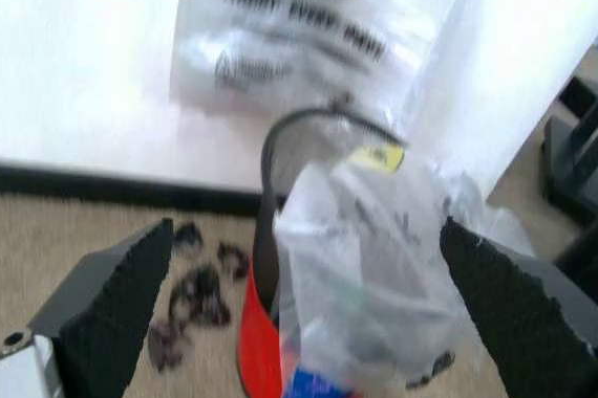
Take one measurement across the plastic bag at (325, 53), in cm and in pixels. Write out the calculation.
True size ≈ 30.4 cm
Edge pixels: (174, 53), (430, 53)
Size in the image = 430 − 174 = 256 px
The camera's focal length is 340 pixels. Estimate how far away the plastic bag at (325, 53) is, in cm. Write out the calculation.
Distance from the camera = focal length × true size / size in the image = 340 × 30.4 / 256 = 40.4 cm
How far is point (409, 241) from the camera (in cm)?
31.1
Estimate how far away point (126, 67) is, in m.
0.463
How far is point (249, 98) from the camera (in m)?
0.436
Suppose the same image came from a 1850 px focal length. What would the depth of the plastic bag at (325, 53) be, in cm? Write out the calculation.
Distance from the camera = focal length × true size / size in the image = 1850 × 30.4 / 256 = 219.7 cm
